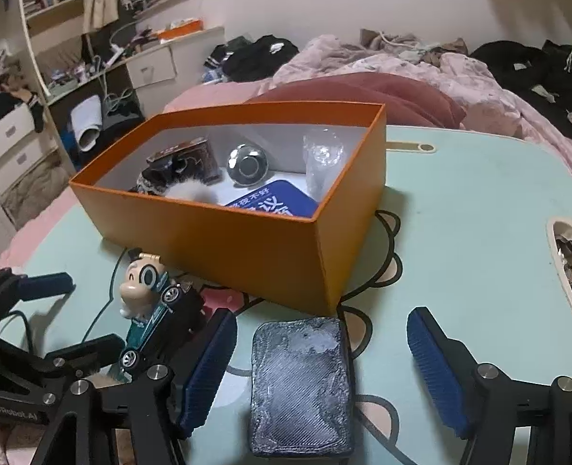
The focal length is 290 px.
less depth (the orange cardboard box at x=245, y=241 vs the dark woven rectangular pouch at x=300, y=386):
dark woven rectangular pouch
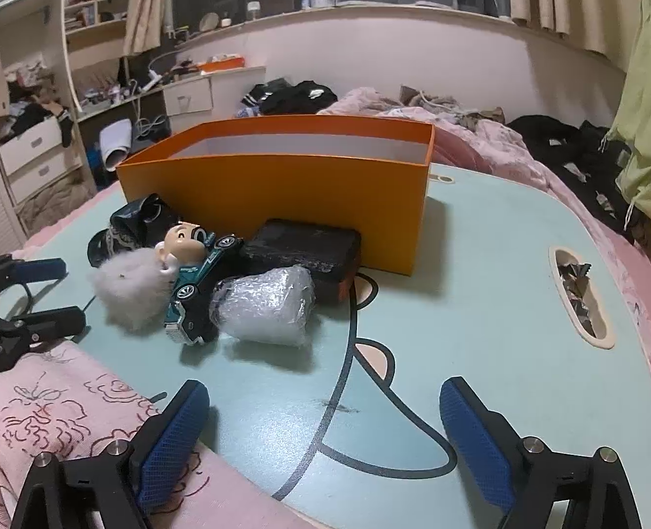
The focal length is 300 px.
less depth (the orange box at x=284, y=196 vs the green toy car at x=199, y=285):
green toy car
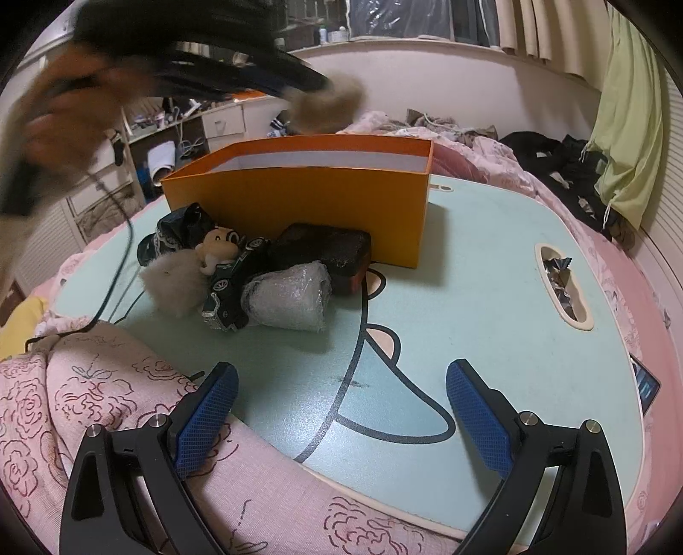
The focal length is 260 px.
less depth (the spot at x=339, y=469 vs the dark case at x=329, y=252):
spot at x=339, y=469
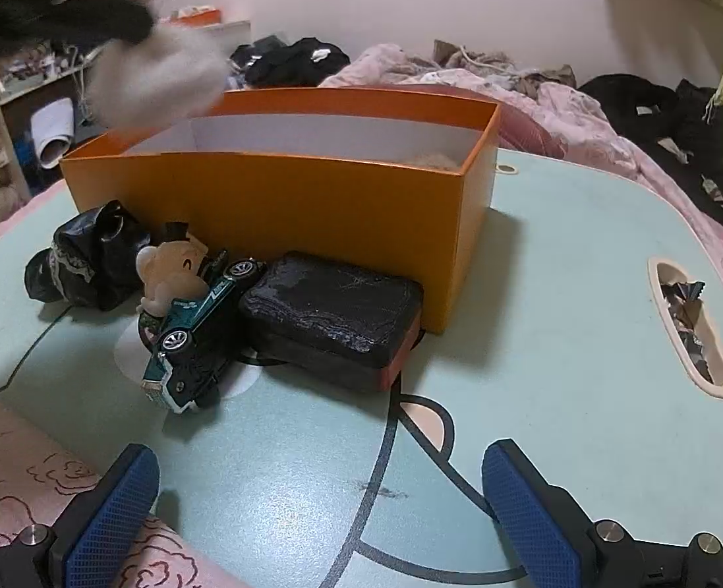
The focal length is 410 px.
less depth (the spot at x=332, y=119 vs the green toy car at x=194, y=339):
green toy car at x=194, y=339
